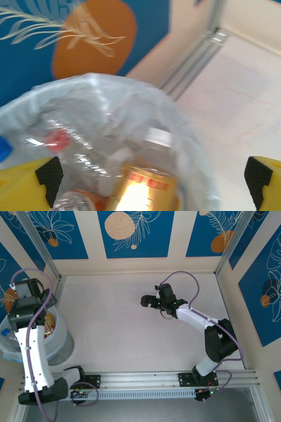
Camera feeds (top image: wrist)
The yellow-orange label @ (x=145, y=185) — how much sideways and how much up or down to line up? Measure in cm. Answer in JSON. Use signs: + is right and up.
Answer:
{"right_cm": -0.6, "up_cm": -8.7}
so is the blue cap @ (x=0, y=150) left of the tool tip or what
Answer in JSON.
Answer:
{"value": true}
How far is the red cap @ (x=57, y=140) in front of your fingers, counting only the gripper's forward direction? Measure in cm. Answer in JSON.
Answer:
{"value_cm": 13.3}
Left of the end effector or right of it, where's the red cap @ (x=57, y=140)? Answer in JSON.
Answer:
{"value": "left"}
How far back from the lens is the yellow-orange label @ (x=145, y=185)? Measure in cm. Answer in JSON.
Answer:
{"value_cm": 18.4}
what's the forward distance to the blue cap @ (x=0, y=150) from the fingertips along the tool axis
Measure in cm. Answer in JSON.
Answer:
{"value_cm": 7.9}
